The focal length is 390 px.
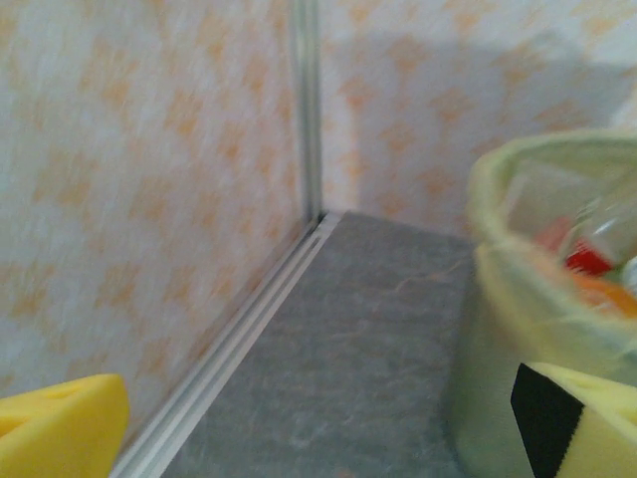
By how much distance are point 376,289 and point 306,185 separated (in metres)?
0.241

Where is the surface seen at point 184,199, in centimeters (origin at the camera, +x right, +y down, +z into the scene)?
(-14.8, -4.6, 45.0)

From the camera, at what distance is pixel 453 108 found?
556 mm

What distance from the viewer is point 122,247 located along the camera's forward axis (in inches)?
15.18

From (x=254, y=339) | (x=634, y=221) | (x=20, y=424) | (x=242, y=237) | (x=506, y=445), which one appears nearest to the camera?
(x=20, y=424)

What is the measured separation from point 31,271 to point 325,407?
323mm

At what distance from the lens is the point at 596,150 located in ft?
1.118

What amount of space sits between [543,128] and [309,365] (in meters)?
0.440

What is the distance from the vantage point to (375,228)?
69.8 centimetres

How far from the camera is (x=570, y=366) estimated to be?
193 millimetres

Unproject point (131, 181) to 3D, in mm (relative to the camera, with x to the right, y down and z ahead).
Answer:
(-175, -56, 375)

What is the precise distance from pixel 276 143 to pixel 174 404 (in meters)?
0.386

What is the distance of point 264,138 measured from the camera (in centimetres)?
56.6

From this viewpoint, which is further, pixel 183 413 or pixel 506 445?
pixel 183 413

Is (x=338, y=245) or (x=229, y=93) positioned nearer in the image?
(x=229, y=93)

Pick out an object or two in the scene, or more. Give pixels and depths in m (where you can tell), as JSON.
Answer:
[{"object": "plastic bottles", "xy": [587, 260], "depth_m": 0.321}, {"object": "bin", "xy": [498, 329]}]

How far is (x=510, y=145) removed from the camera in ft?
1.064

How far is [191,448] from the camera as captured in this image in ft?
1.375
